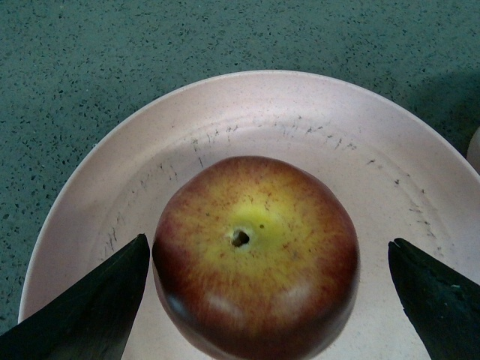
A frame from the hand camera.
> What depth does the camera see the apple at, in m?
0.085 m
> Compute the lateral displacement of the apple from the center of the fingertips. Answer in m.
0.004 m left
